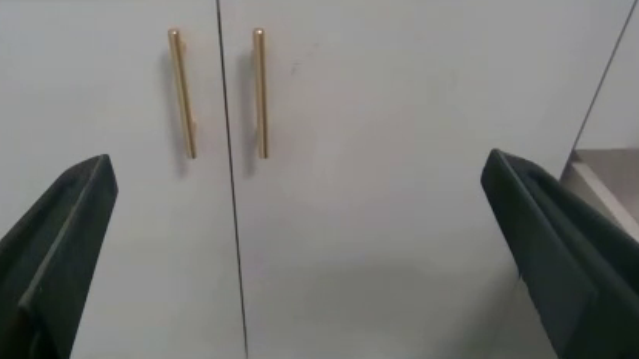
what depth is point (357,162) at Approx. 57.8 cm.
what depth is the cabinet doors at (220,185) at Approx. 57.6 cm.
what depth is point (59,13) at Approx. 43.2 cm.
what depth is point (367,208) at Approx. 62.4 cm.
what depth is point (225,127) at Approx. 52.7 cm.
